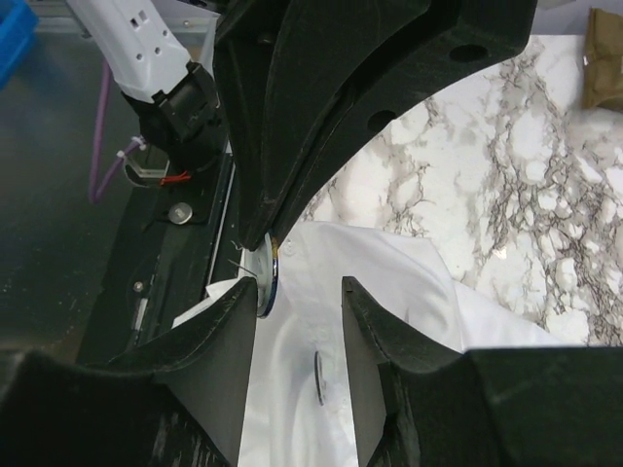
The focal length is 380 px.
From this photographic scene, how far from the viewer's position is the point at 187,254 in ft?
1.509

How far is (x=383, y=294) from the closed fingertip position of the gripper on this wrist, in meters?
0.196

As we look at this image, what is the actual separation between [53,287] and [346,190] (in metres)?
0.374

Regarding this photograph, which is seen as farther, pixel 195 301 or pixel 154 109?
pixel 195 301

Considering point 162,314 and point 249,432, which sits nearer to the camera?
point 249,432

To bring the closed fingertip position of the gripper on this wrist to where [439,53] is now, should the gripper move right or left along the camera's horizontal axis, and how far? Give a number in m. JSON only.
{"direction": "right", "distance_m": 0.033}

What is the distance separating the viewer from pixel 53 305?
444 millimetres

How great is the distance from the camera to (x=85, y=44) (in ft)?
2.085

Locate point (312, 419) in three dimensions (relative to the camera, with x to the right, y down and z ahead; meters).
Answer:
(-0.001, 0.151, 0.312)

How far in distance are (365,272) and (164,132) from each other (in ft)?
0.866

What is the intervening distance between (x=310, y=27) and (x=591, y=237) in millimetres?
478

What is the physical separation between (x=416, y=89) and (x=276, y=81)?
3.6 cm

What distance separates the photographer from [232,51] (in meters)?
0.125

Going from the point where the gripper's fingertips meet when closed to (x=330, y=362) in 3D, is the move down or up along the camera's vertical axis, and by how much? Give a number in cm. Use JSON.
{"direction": "down", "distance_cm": 8.1}

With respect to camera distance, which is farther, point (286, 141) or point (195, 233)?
point (195, 233)

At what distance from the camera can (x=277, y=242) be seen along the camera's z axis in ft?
0.502

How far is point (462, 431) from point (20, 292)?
0.558 metres

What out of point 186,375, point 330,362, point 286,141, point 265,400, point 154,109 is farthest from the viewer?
point 154,109

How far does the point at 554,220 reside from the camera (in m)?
0.444

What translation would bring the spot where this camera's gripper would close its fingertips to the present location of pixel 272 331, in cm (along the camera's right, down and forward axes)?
(-2.7, 5.7, 15.6)

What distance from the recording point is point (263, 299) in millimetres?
149

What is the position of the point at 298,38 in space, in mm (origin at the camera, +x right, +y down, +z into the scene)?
(-3, -41, 80)

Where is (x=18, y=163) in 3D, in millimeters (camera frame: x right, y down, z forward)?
(-420, -102, 538)

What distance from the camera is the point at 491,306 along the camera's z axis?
38.8cm

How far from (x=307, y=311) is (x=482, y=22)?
9.66 inches

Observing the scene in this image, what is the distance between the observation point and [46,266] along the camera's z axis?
18.35 inches

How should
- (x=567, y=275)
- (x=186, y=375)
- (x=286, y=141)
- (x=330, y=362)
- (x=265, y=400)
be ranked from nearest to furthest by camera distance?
1. (x=186, y=375)
2. (x=286, y=141)
3. (x=330, y=362)
4. (x=265, y=400)
5. (x=567, y=275)
